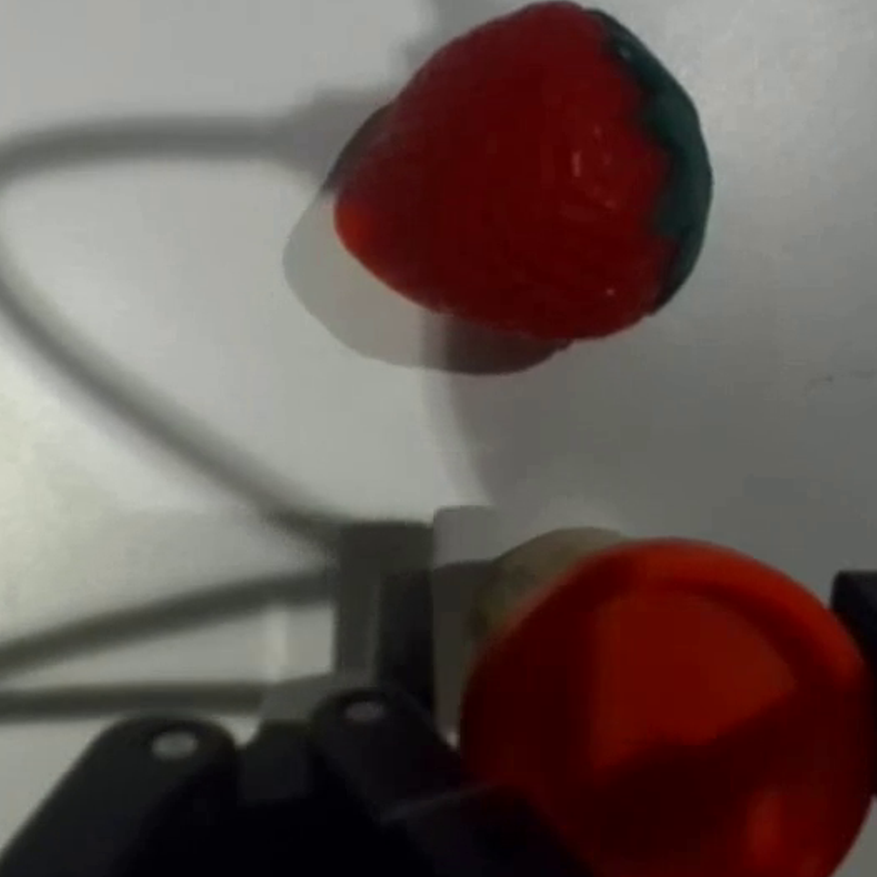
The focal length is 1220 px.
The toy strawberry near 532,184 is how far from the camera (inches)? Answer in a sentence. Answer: The toy strawberry near 532,184 lies at roughly 5.8 inches from the camera.
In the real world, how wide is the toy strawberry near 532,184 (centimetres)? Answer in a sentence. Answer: The toy strawberry near 532,184 measures 4.4 centimetres across.
